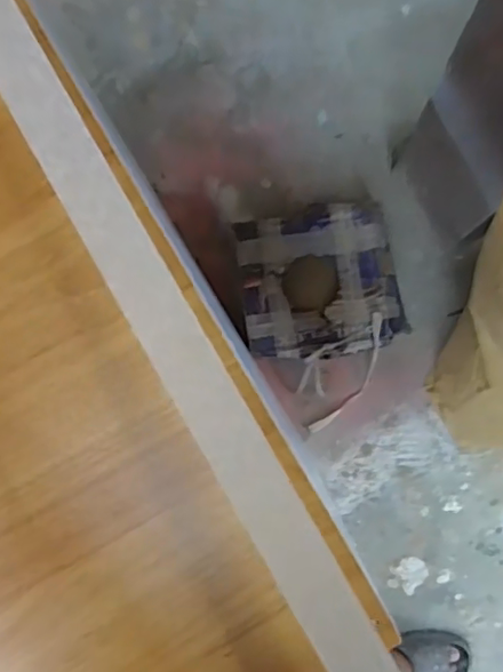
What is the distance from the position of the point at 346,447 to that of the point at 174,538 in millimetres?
1017

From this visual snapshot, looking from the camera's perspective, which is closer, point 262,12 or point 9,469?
point 9,469

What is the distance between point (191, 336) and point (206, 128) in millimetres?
1155

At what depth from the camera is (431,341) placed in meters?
1.267

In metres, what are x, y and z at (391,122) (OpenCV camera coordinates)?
(0.265, -0.398, 1.266)

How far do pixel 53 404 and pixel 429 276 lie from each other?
1.073 m

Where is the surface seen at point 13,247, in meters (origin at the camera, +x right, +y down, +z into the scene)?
(-0.105, -0.038, 0.290)

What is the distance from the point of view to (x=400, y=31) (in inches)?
51.07

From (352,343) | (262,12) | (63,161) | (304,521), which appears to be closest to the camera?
(304,521)

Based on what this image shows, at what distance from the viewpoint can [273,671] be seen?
0.270 m

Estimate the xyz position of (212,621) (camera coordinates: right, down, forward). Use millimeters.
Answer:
(-17, 125, 272)

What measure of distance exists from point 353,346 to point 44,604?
99.4 cm

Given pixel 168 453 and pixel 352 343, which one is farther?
pixel 352 343

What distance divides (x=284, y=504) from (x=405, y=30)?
49.79 inches

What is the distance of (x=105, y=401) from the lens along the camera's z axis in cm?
28.3

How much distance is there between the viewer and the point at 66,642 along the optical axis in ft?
0.902

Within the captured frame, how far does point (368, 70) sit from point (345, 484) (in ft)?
2.639

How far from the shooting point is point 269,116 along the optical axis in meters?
1.334

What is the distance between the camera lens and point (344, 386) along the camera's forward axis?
126.1cm

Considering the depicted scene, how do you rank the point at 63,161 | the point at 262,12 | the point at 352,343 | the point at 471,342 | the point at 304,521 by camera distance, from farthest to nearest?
the point at 262,12 → the point at 352,343 → the point at 471,342 → the point at 63,161 → the point at 304,521

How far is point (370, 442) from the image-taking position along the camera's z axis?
1251 millimetres

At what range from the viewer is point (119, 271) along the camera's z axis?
0.854ft

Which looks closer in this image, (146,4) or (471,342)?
(471,342)
